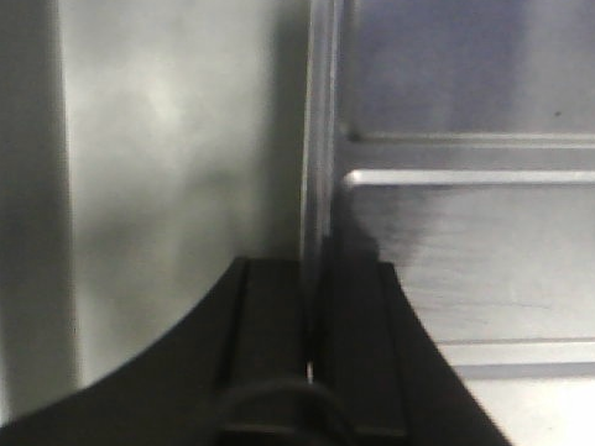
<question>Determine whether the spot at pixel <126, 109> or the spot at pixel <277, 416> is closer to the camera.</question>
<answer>the spot at pixel <277, 416></answer>
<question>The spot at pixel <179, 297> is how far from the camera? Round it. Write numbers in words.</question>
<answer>five inches</answer>
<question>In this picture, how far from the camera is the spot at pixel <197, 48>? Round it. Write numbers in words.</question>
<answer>four inches</answer>
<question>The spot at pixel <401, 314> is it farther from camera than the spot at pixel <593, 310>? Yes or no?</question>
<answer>no</answer>
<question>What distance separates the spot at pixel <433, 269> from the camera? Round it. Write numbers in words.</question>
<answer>five inches</answer>
